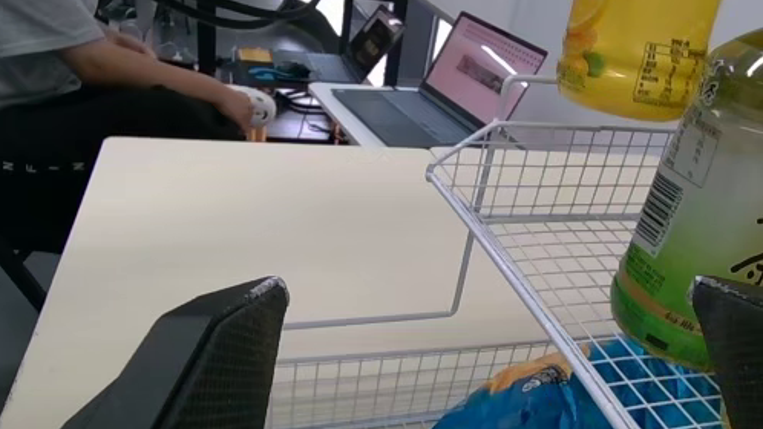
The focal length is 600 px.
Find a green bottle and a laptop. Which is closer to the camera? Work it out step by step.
Green bottle: pixel (753, 144), depth ≈ 19.4 cm
Laptop: pixel (455, 100), depth ≈ 134.0 cm
Compare the depths: 19.4 < 134.0
Closer: green bottle
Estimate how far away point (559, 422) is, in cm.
30.4
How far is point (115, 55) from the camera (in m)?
1.10
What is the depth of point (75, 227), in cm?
54.9
